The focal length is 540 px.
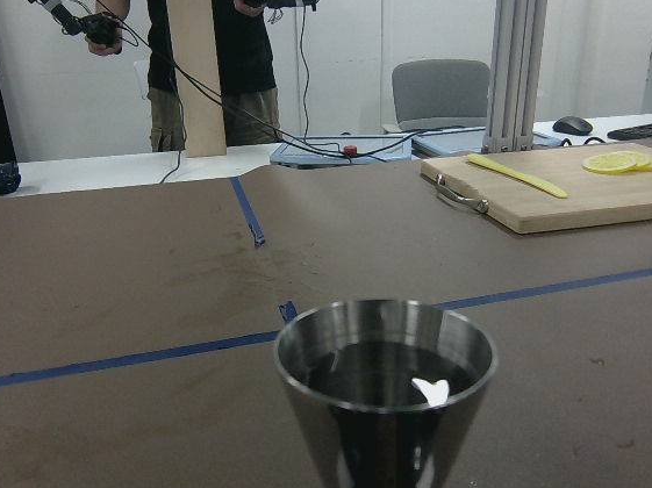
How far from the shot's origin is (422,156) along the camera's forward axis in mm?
1233

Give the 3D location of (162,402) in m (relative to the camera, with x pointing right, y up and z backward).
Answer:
(-0.087, -0.085, -0.290)

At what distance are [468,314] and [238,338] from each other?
154 millimetres

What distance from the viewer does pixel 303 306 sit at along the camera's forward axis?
1.260ft

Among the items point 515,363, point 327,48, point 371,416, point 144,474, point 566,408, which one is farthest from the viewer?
point 327,48

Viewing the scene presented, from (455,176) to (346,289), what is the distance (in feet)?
0.91

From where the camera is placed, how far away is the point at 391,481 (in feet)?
0.49

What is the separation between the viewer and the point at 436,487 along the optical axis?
0.519 ft

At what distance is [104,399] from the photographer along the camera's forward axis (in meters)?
0.29

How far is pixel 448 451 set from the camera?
0.498 feet

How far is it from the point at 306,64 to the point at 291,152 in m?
1.53

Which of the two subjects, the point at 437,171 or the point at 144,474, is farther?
the point at 437,171

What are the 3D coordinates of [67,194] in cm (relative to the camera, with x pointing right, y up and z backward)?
(-31.2, 6.0, -66.1)

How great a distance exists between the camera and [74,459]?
254mm

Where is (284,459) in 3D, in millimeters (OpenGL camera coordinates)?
(-19, -99, -250)

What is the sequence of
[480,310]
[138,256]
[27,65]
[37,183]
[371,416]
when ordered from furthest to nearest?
[27,65] → [37,183] → [138,256] → [480,310] → [371,416]

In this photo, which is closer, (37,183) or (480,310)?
(480,310)

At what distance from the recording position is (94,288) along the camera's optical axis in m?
0.42

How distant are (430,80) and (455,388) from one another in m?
2.30

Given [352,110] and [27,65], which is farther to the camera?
[352,110]

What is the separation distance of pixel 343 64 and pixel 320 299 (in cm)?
238.7

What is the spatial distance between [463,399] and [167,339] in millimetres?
248

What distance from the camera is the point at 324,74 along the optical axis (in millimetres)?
2593
